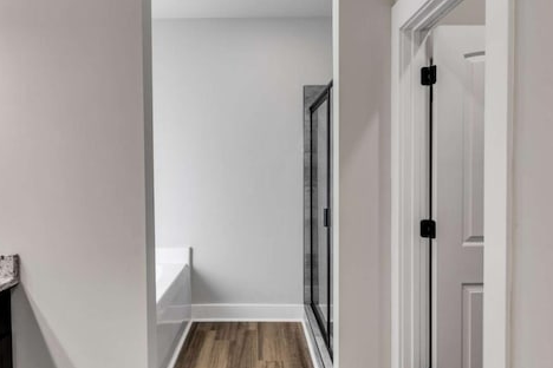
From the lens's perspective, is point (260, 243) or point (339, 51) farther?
point (260, 243)

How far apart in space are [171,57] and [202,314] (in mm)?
2261

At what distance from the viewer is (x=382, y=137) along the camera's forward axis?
2.06 meters

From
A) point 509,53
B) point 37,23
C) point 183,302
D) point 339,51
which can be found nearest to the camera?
point 509,53

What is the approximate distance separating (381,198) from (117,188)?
1208mm

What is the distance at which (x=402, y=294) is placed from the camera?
198cm

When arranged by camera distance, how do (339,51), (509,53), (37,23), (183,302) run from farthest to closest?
(183,302)
(339,51)
(37,23)
(509,53)

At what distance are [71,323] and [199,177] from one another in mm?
2061

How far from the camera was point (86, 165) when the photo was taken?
1689mm

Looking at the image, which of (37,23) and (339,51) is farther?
(339,51)

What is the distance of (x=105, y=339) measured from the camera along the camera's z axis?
1725 millimetres

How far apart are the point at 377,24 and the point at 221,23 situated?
1949mm

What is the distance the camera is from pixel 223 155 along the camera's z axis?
3672 millimetres

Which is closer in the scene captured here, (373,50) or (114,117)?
(114,117)

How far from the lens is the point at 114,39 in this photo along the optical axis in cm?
167

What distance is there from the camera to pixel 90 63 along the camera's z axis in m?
1.67

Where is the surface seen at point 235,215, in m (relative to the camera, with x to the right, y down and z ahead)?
(-0.36, 0.27, 3.70)

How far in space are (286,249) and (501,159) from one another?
108 inches

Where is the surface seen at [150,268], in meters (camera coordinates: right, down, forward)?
(-0.54, 0.36, 1.78)

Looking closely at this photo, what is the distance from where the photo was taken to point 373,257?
6.84ft

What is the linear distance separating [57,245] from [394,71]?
1.67 metres

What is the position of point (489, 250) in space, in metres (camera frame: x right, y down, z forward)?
(0.57, 0.18, 1.19)

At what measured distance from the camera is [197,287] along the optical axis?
12.2ft
